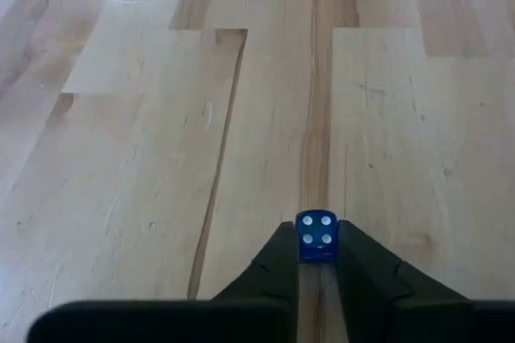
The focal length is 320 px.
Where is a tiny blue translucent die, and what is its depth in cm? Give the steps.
Position in the image: (316, 236)
Edge pixels: (316, 209), (316, 261)
Apparent span = 261 − 209 = 52 px
Real span ≈ 1.7 cm
Depth = focal length × real span ÷ apparent span = 320 × 1.7 ÷ 52 = 10.5 cm
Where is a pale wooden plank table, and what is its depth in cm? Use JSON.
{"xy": [121, 146], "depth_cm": 13.6}
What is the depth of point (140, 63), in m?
0.16
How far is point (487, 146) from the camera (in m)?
0.12
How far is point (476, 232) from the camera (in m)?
0.11
